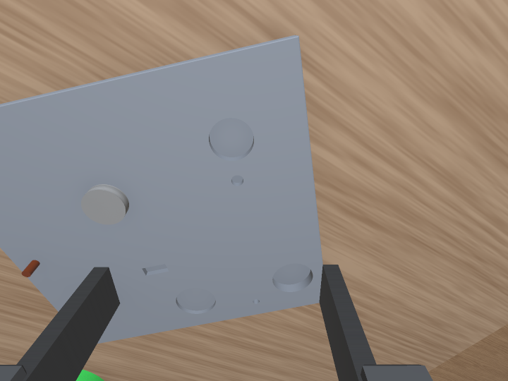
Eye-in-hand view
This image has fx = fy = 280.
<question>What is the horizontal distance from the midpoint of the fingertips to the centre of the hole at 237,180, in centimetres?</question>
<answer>Around 2 centimetres.</answer>
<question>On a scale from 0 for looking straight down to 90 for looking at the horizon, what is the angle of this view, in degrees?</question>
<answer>Around 31 degrees.</answer>
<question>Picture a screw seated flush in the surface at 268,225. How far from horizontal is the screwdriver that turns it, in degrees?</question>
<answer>Around 90 degrees.</answer>
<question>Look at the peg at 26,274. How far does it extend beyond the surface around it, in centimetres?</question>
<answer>Around 1 centimetre.</answer>
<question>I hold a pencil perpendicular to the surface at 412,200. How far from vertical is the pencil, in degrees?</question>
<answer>Around 0 degrees.</answer>
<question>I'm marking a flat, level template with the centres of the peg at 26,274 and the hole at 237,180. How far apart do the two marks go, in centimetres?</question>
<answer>Around 16 centimetres.</answer>
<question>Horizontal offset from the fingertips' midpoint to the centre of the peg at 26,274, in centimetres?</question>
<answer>Around 14 centimetres.</answer>
